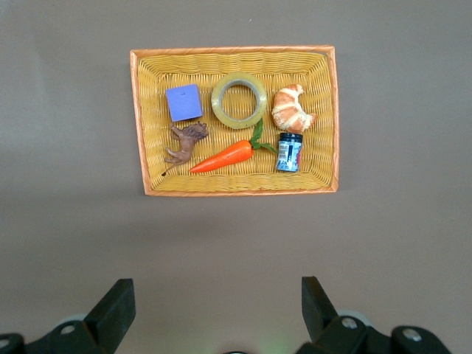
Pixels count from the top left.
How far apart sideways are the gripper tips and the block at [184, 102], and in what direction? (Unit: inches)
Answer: 3 inches to the left.
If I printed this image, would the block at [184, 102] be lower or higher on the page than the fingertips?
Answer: Higher.
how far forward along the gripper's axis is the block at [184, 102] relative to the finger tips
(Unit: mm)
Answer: Approximately 407 millimetres.
